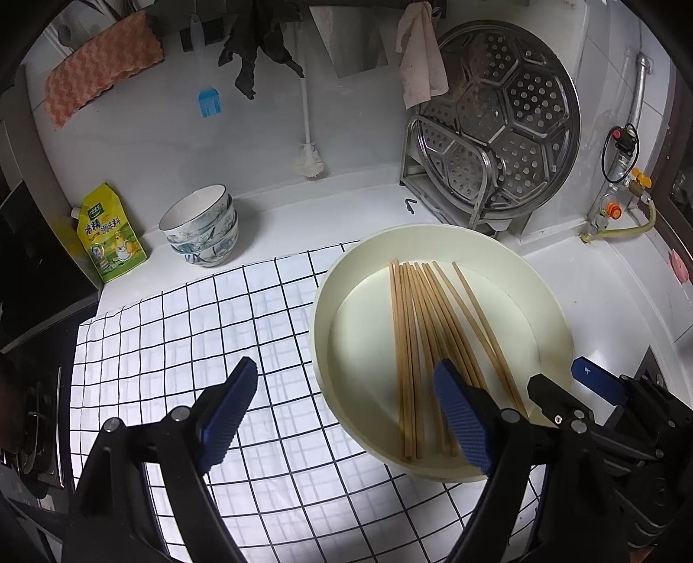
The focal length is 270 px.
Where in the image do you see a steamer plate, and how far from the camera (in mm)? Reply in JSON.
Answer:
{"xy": [498, 126], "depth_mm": 263}

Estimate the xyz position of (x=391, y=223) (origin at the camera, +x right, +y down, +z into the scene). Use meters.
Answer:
(0.080, -0.117, 0.450)

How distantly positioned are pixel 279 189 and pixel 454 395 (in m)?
0.462

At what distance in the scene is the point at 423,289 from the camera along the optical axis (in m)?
0.325

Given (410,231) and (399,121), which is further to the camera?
(399,121)

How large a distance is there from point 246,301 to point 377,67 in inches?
16.20

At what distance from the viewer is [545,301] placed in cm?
26.4

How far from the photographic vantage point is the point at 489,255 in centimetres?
31.8

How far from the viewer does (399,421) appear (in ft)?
0.763

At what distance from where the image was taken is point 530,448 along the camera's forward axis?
0.053m

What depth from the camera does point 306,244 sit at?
16.40 inches

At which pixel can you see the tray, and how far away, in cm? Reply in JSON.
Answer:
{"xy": [542, 295], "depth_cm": 26.7}

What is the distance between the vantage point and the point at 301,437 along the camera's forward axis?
246 mm

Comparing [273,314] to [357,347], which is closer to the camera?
[357,347]

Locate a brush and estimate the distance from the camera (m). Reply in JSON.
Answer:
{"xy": [309, 156], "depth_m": 0.416}

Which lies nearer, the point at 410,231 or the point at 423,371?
the point at 423,371

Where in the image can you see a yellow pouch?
[111, 234]

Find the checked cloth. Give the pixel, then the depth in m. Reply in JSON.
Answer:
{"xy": [208, 321], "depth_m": 0.327}

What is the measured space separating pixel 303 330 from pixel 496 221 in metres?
0.309

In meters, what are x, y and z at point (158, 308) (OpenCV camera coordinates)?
(-0.281, 0.027, 0.327)

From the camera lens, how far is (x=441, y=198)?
45.4cm

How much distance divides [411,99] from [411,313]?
0.311m
